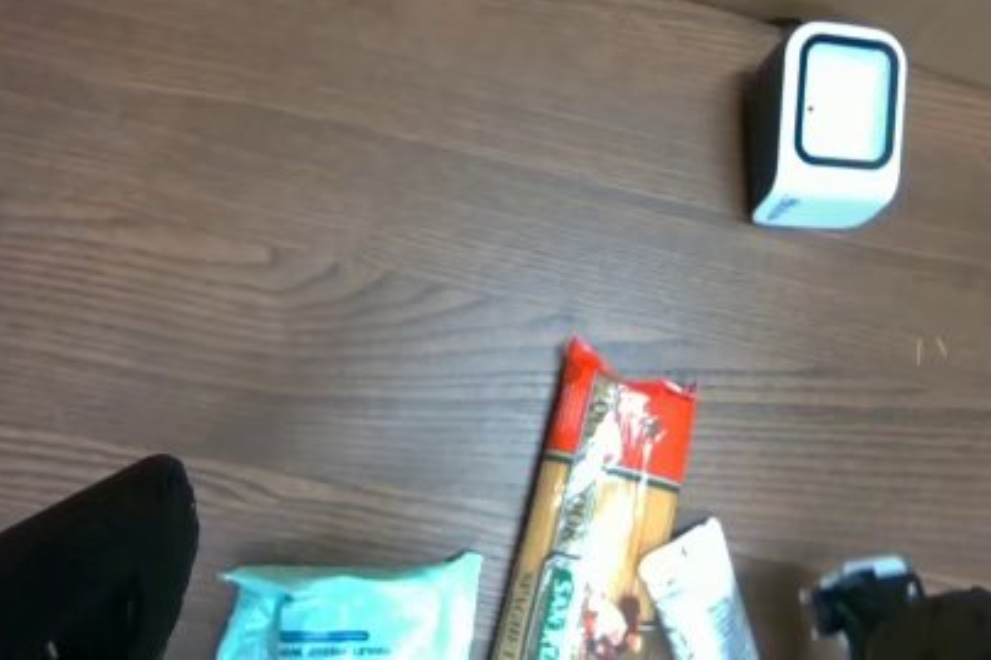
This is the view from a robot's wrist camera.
Operator: left or right for the orange-ended packet near (580, 612)
Robot: left
Operator: The orange-ended packet near (580, 612): how far in front of the fingers, along the direction the hand points?
Robot: 0.221 meters
